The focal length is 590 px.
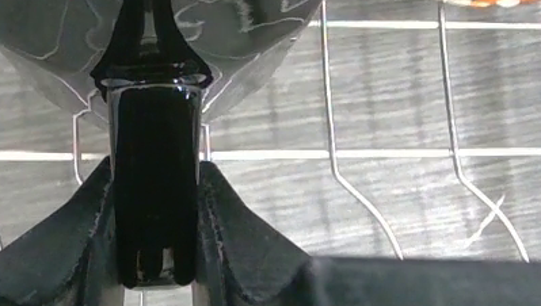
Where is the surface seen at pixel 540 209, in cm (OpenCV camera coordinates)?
(10.3, 2.1, 25.1)

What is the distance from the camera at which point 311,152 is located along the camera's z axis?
23.1 centimetres

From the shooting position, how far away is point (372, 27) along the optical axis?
239mm

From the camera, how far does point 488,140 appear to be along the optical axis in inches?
9.76

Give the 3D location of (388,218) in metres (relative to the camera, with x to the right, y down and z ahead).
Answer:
(0.043, 0.024, 0.237)

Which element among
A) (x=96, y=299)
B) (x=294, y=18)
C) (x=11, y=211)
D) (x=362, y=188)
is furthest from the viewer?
(x=362, y=188)

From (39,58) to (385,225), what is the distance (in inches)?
6.39

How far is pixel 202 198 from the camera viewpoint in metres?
0.116

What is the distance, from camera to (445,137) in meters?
0.244

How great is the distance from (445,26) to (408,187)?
6.6 cm

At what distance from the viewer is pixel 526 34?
0.834ft

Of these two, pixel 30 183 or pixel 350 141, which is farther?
pixel 350 141

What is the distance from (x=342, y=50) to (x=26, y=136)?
12.7 cm

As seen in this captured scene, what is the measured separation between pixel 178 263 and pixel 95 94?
0.038 metres

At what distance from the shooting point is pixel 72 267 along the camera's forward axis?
0.255 feet

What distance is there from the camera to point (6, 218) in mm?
205

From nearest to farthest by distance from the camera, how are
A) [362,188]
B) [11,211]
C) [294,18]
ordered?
[294,18] → [11,211] → [362,188]

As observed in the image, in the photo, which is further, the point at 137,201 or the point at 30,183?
the point at 30,183

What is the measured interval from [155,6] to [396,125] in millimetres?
164

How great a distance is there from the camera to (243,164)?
0.742ft

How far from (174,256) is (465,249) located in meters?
0.156

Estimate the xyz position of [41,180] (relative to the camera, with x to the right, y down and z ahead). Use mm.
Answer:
(-85, 11, 208)

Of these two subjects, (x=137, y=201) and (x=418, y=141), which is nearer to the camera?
(x=137, y=201)
